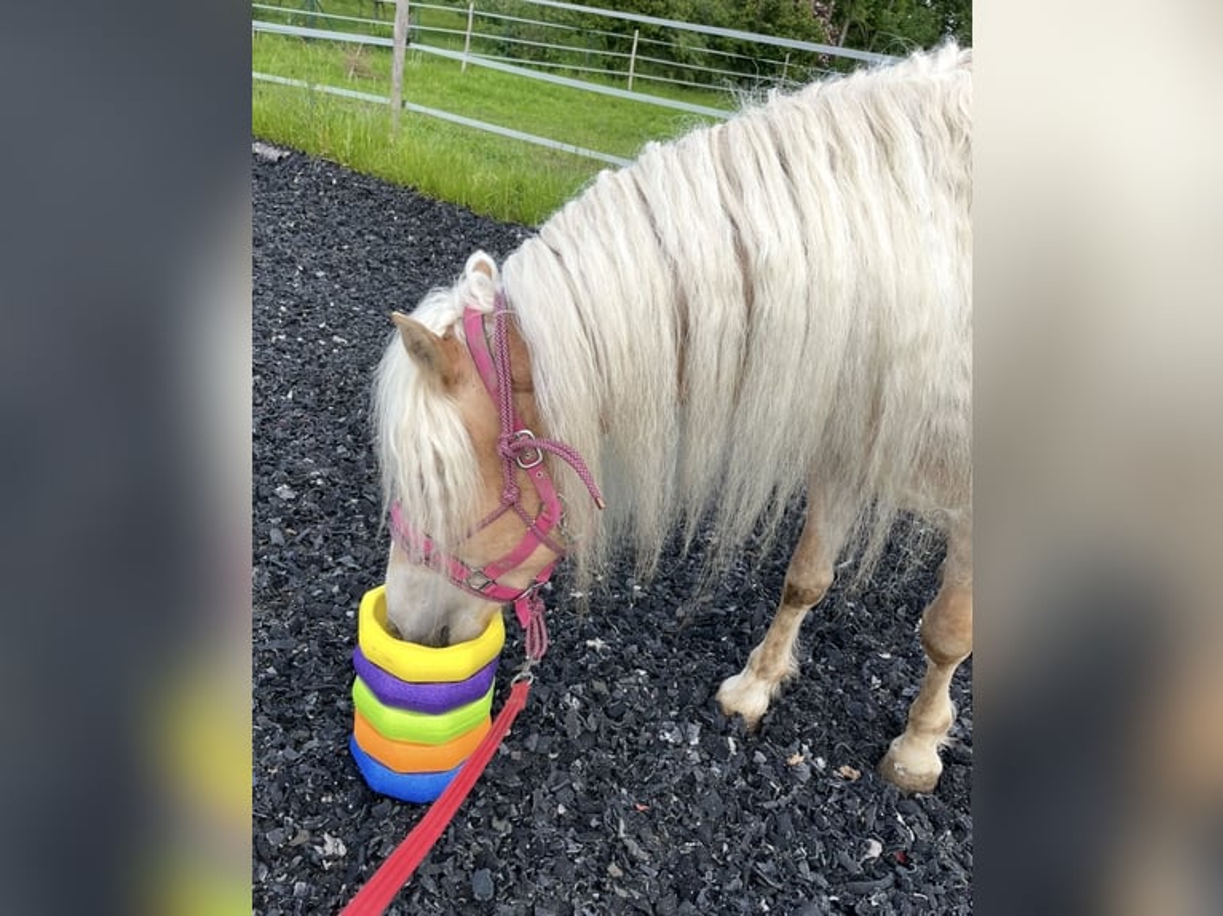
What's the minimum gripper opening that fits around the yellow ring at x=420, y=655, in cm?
Somewhere near 23.1cm.
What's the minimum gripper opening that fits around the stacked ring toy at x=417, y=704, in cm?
Somewhere near 23.5cm.
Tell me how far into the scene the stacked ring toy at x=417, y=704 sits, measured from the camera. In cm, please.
180.3cm from the camera.
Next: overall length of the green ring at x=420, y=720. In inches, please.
I make the green ring at x=420, y=720 about 9.1in.
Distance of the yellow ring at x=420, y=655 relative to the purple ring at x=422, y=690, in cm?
Around 6.9cm, point to point.
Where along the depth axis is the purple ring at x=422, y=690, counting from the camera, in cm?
I'd say 178.4cm.
